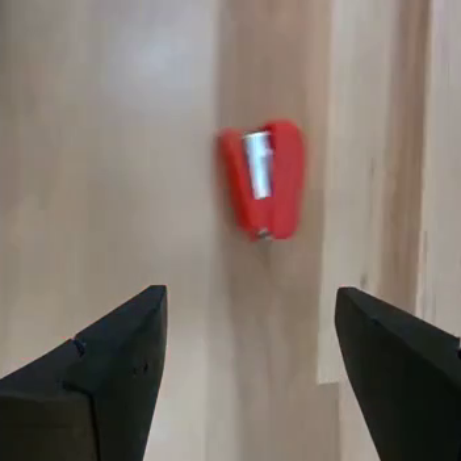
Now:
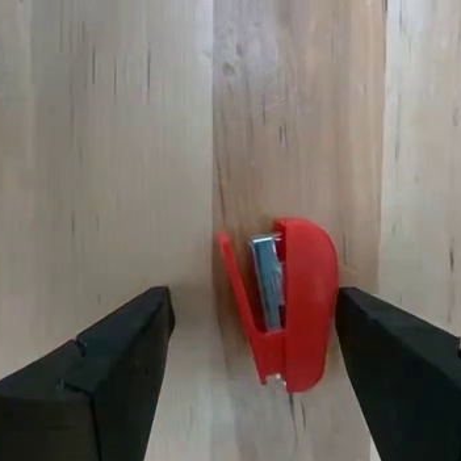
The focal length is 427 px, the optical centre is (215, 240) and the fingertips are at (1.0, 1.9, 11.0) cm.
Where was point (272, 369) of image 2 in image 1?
[260, 225]
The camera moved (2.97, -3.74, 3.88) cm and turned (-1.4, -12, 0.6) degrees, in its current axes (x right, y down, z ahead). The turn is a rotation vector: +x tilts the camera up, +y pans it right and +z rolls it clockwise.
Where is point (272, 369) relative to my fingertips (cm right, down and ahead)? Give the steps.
Same point in image 1: (260, 225)
Lens distortion: small
Corrected for the turn = (260, 225) rotated by (1.4, 12, -0.6) degrees = (354, 213)
Shift in y = 213 - 369 = -156 px
Pixels from centre = 213 - 240 = -27 px
Depth = (focal length * move down - pixels from centre * move ahead) / shift = (427 * (-3.74) - (-27) * 3.88) / (-156) = (-1596.98 - (-104.76)) / (-156) = -1492.22 / (-156) = 9.6 cm
Right of the camera = (x - centre x) * depth / focal length = (272 - 215) * 9.6 / 427 = 1.3 cm
Down from the camera = (y - centre y) * depth / focal length = (369 - 240) * 9.6 / 427 = 2.9 cm
From the fingertips = (right, down, depth) - fingertips = (1.3, 2.9, 9.6) - (1.0, 1.9, 11.0) = (0.3, 1.0, -1.4) cm
Would the fingertips close on that exact spot? yes
